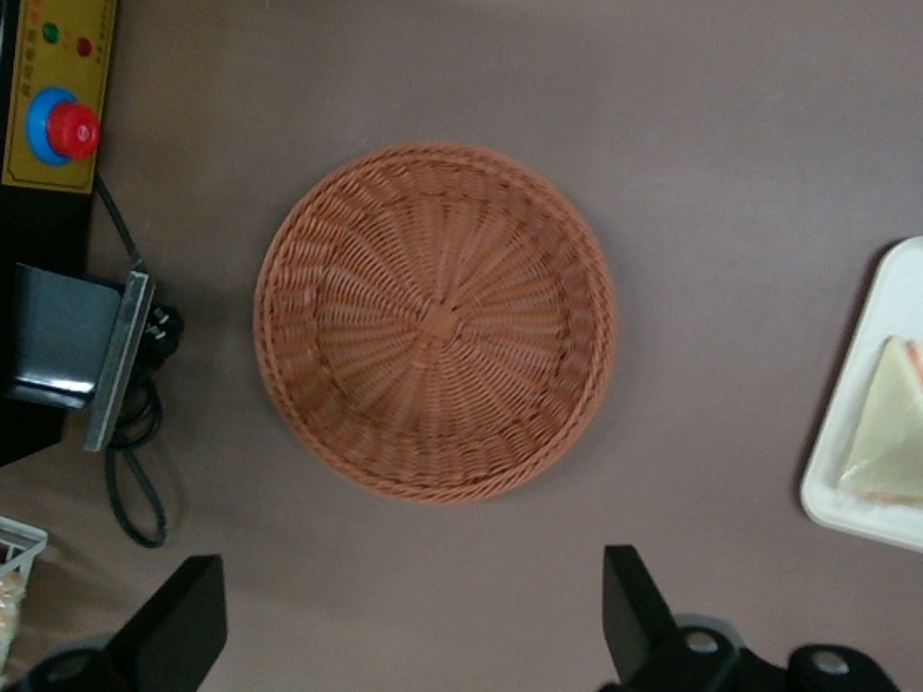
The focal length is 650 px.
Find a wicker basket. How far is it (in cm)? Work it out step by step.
Location: (435, 311)
Edges: (308, 194), (565, 450)
Span in pixels = √((565 − 308)² + (450 − 194)²) = 363 px
Physical span ≈ 29.2 cm
Depth = focal length × physical span / span in pixels = 650 × 29.2 / 363 = 52.3 cm
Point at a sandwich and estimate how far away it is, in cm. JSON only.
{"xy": [912, 457], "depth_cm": 57.6}
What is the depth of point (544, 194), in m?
0.51
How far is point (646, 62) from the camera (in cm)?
53.9
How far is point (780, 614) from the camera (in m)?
0.60
